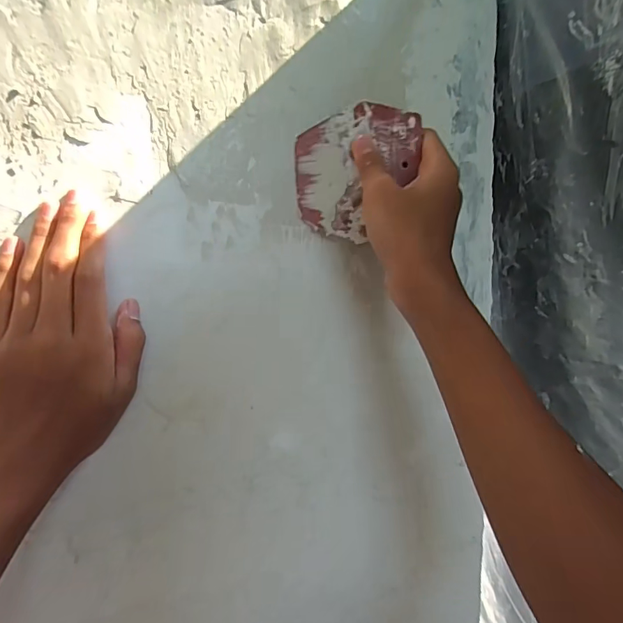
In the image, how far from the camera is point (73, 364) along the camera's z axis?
0.876ft

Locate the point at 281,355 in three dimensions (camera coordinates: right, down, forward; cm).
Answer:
(-2.4, 3.6, 35.9)

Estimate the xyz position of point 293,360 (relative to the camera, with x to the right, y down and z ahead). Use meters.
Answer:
(-0.015, 0.040, 0.363)

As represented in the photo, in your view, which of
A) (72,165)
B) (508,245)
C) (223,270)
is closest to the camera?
(72,165)

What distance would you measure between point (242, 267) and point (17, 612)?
282 mm

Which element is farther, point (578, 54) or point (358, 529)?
point (358, 529)

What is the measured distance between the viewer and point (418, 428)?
16.20 inches

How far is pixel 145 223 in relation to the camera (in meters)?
0.305

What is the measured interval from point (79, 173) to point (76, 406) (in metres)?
0.147

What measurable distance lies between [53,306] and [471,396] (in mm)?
253

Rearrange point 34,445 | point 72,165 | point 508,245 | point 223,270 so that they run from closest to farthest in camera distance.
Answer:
point 34,445
point 72,165
point 223,270
point 508,245

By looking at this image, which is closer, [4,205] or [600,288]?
[4,205]

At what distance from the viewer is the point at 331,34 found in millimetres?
339

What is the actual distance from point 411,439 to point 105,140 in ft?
1.133

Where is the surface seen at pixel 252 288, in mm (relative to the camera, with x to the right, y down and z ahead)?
(-46, -18, 343)

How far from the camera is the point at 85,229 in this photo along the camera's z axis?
0.279 metres

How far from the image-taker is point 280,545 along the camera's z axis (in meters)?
0.373

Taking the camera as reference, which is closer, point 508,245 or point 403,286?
point 403,286

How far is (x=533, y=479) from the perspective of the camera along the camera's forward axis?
23.5cm

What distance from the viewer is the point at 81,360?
27.0 centimetres

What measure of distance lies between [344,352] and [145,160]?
0.211 meters

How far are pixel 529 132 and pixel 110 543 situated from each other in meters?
0.482

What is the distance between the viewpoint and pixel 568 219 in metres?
0.392
